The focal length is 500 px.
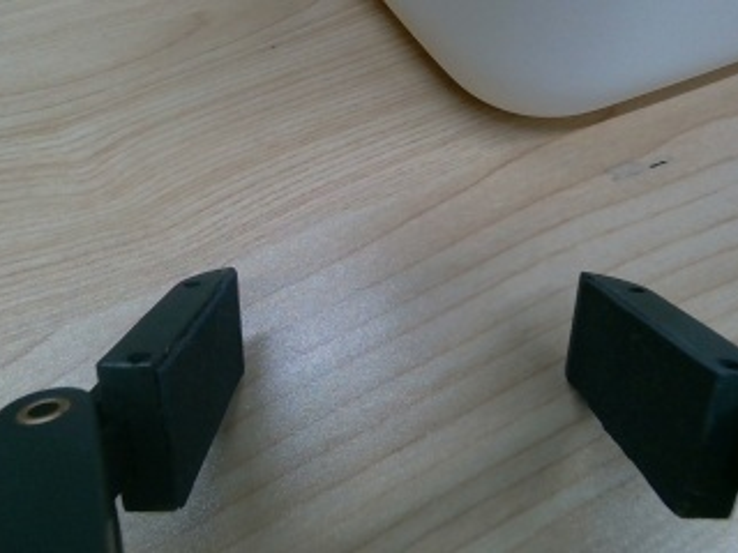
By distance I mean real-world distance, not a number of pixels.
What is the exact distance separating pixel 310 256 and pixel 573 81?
7.7 centimetres

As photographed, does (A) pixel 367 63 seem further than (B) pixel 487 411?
Yes

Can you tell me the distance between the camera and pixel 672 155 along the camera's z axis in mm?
138

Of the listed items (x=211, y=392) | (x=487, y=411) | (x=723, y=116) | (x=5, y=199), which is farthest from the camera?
(x=723, y=116)

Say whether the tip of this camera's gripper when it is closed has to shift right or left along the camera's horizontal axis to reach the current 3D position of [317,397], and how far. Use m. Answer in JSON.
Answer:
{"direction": "left", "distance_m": 0.018}

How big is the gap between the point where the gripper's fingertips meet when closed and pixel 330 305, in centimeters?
1.6

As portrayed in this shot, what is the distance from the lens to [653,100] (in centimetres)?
14.8

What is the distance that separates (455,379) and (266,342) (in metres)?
0.042

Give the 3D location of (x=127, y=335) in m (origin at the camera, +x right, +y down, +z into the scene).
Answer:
(-0.034, 0.008, 0.069)

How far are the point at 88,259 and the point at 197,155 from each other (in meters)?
0.039

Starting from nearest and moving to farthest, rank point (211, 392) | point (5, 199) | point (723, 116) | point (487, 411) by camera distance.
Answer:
point (211, 392) → point (487, 411) → point (5, 199) → point (723, 116)

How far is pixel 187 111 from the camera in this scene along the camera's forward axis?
14.1 centimetres

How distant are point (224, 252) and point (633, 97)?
0.125 metres

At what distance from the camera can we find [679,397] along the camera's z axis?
67 mm

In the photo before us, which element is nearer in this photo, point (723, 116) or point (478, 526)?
point (478, 526)

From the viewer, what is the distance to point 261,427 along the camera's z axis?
10.1cm

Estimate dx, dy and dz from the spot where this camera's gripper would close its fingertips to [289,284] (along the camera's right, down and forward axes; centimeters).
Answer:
(-2.6, -0.6, 0.2)

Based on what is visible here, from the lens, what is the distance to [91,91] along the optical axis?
0.144 m

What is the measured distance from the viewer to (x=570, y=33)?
4.38 inches

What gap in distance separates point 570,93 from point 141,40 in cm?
12.9

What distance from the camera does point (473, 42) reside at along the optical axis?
0.396 ft

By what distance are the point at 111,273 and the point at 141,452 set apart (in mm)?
64

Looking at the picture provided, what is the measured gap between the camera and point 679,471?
0.221 feet

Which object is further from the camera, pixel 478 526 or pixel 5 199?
pixel 5 199

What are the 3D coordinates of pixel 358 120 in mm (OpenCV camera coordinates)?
(-3, -44, 141)

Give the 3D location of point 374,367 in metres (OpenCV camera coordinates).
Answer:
(0.001, 0.020, 0.107)

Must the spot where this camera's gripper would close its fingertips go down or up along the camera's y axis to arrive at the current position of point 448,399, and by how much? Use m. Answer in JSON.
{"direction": "down", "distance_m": 0.018}
